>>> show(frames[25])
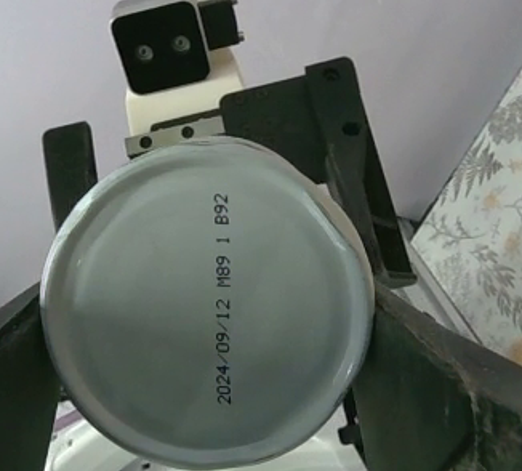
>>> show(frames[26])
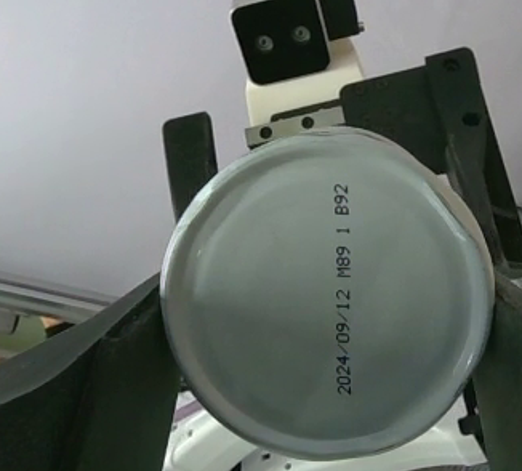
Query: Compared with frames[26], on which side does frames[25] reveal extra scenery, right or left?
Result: Right.
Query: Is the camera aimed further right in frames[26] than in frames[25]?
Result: No.
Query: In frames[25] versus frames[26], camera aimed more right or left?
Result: Right.
